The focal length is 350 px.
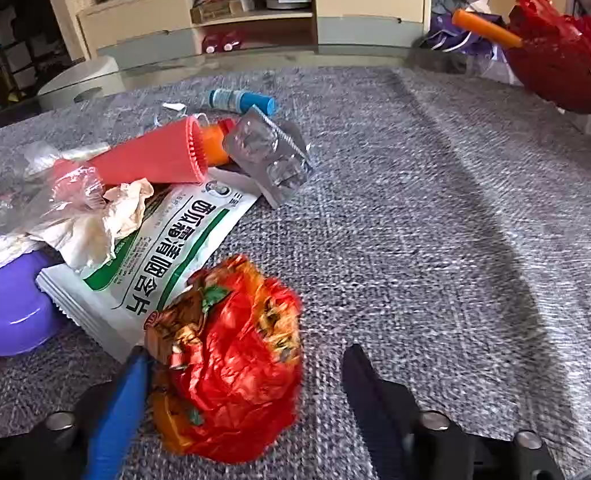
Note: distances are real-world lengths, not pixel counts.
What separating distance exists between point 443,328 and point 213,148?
0.524 ft

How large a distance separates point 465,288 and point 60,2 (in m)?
1.689

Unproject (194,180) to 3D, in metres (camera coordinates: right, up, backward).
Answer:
(-0.052, 0.032, -0.178)

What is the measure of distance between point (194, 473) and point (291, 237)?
4.75 inches

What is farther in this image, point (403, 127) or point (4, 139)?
point (4, 139)

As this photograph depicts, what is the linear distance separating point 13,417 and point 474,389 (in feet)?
0.661

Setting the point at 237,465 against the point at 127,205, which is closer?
the point at 237,465

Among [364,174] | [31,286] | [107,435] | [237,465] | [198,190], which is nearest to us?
[107,435]

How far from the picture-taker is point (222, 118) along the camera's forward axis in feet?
0.925

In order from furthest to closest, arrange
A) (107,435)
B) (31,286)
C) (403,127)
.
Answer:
(403,127), (31,286), (107,435)

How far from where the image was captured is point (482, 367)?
0.128 meters

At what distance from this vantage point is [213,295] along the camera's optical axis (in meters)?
0.107

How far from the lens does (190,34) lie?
1.258m

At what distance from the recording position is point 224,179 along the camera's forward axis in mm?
200

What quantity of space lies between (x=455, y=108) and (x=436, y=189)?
0.141m

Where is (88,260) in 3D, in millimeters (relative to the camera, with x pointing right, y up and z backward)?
(-96, -9, -144)

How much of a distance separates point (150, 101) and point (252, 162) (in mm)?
215

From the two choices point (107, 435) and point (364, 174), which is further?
point (364, 174)

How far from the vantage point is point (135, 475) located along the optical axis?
98 mm

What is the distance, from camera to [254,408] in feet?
0.319

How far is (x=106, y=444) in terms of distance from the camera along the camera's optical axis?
6.2 cm

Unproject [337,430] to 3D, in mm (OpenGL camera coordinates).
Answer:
(17, -68, -114)

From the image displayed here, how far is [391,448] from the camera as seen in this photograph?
70 millimetres
